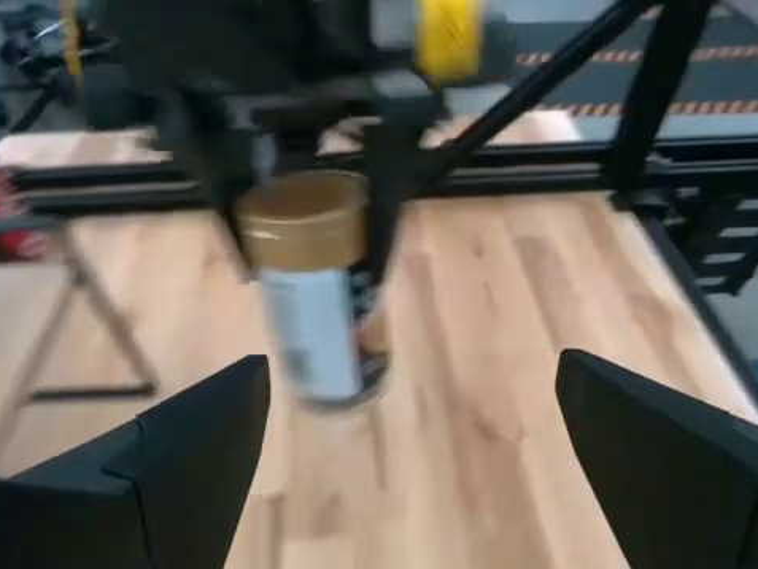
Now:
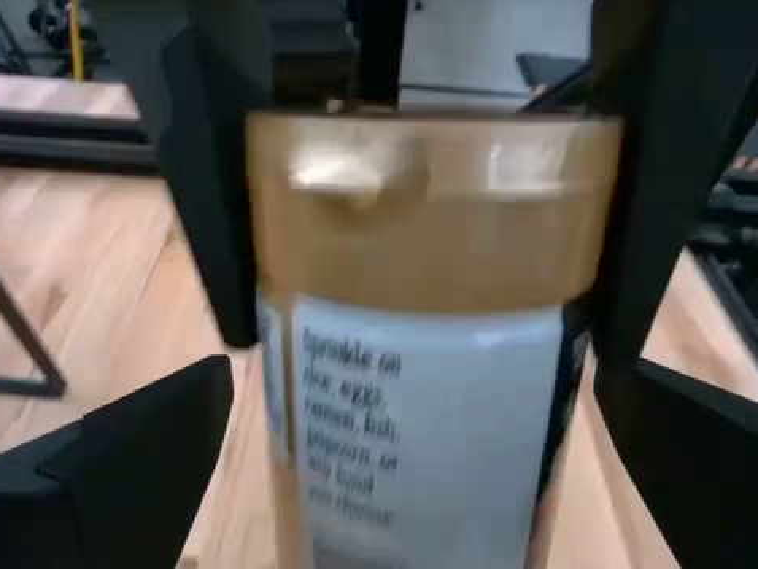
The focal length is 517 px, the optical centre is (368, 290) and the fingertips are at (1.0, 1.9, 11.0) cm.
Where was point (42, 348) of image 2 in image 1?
[138, 354]
